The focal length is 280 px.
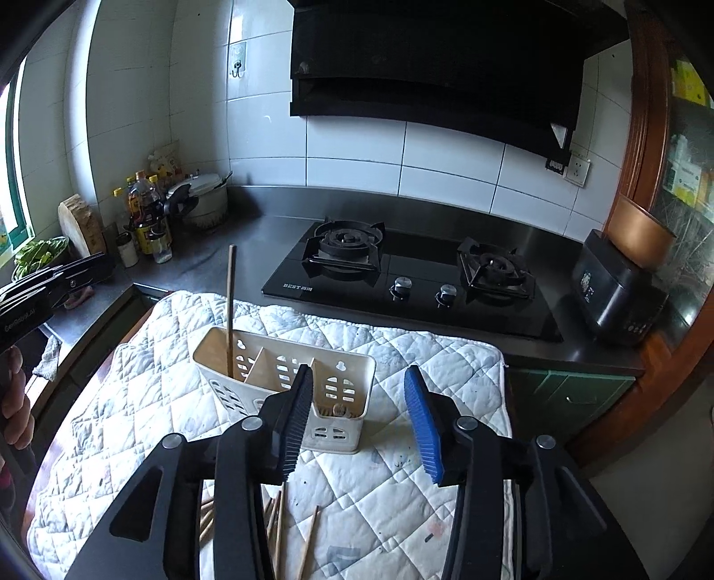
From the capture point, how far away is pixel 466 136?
698 mm

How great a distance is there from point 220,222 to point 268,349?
0.80 metres

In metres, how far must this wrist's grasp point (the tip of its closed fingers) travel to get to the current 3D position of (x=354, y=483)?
0.25

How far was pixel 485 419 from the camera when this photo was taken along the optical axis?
0.37 metres

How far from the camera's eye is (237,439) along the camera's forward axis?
6.8 centimetres

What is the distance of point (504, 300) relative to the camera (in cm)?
64.5

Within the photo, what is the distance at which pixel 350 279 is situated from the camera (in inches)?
26.43

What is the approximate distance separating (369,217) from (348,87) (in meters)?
0.45

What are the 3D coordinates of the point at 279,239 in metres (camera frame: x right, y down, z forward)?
(-0.239, -0.201, 0.827)

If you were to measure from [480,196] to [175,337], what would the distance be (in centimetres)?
95.6

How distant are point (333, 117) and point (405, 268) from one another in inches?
21.66

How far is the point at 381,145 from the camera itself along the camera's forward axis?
0.78 metres

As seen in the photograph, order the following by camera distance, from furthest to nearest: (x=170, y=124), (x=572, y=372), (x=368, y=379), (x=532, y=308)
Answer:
(x=170, y=124)
(x=532, y=308)
(x=572, y=372)
(x=368, y=379)

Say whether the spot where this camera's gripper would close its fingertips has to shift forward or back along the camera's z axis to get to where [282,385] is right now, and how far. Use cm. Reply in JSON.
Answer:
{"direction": "forward", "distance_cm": 21.0}

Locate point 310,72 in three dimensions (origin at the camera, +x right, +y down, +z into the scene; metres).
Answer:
(-0.131, -0.678, 0.584)

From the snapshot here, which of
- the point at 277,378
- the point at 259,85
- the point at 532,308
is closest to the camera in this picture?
the point at 277,378

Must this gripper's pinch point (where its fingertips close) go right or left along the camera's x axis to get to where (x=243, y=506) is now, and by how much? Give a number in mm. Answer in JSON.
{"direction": "left", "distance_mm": 27}

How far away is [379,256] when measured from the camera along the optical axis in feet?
2.28

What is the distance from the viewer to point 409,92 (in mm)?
604

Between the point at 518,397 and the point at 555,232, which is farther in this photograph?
the point at 555,232

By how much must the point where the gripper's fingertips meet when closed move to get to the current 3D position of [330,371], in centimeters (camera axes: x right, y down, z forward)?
(-2.9, 3.9, 17.3)

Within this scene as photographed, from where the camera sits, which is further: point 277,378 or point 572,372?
point 572,372

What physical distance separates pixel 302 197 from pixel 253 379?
788mm

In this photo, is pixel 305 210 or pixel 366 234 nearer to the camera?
pixel 366 234

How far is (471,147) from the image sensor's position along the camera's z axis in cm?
71.8

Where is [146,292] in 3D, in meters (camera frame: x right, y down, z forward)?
(-0.605, -0.033, 0.628)

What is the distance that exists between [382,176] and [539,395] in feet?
2.67
